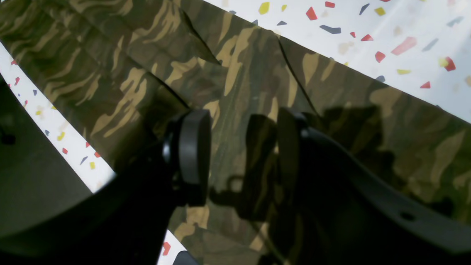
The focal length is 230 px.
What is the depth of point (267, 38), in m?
0.24
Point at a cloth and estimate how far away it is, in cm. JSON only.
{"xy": [130, 52], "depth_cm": 27.3}
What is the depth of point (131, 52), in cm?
27.3
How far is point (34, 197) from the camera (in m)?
1.33
